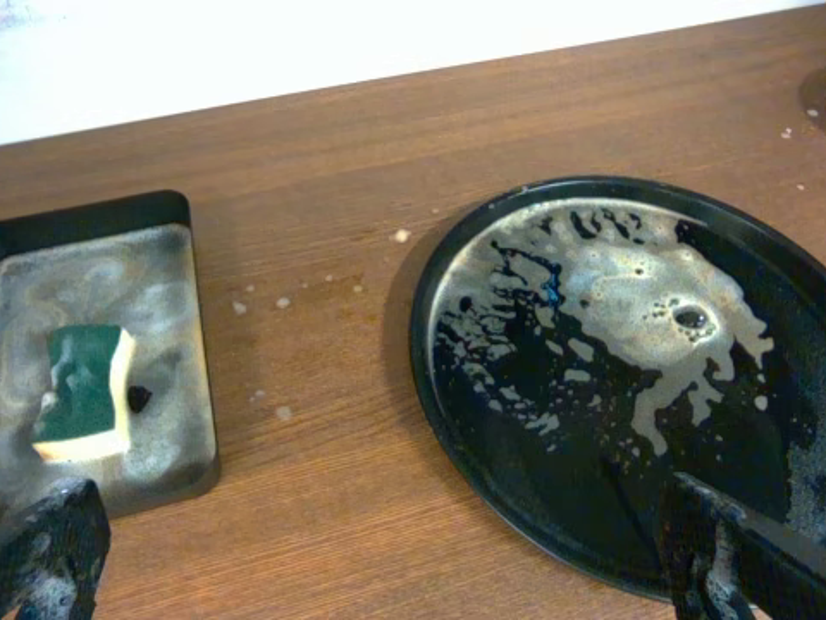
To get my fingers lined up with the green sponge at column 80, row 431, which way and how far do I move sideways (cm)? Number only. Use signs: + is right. -20.1
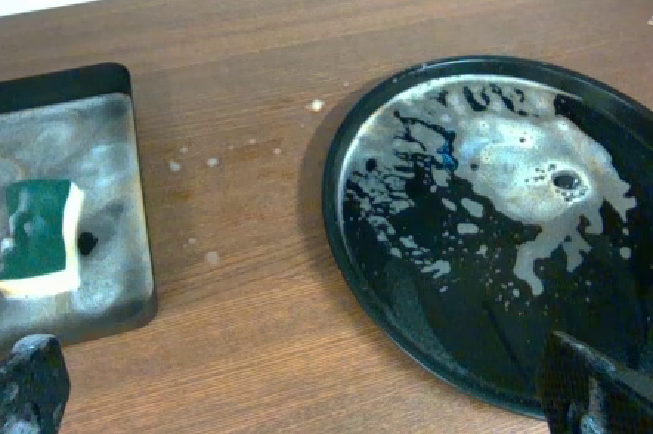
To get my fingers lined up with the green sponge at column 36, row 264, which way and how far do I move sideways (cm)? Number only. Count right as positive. -20.5
